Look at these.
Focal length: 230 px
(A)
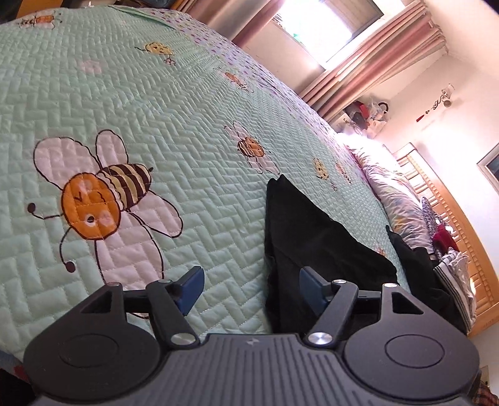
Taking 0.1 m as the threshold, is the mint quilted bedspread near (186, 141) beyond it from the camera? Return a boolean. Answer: True
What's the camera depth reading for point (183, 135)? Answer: About 0.319 m.
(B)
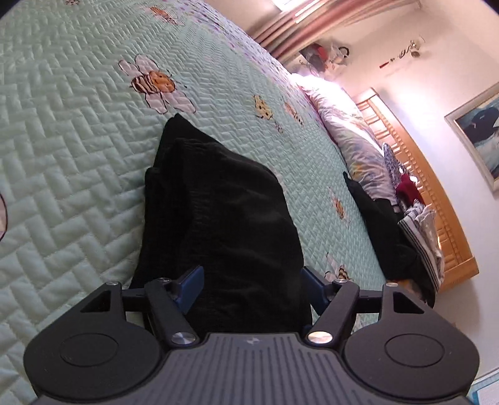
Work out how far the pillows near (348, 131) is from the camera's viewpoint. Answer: About 1.228 m.
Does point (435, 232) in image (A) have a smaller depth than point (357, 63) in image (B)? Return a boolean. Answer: True
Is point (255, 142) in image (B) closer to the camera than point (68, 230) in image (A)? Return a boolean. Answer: False
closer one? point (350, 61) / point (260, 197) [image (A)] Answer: Point (260, 197).
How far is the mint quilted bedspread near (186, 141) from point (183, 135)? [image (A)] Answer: About 0.014 m.
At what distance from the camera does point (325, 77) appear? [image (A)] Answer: About 2.230 m.
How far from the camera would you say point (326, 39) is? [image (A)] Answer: About 2.290 m.
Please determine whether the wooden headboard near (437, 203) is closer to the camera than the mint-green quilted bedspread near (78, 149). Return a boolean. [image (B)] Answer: False
